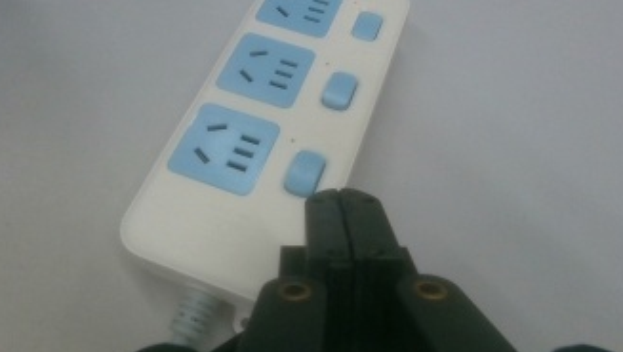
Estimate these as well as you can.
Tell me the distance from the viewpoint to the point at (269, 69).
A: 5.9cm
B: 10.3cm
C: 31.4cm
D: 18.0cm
D

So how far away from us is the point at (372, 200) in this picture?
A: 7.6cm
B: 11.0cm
B

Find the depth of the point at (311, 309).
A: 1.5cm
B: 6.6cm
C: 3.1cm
B

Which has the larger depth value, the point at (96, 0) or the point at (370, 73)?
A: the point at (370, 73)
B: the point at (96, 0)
B

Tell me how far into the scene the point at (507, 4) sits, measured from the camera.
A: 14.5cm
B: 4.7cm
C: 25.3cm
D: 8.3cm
C

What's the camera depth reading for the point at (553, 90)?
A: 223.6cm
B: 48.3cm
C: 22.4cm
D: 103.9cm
C

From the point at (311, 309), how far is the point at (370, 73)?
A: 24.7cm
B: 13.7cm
B

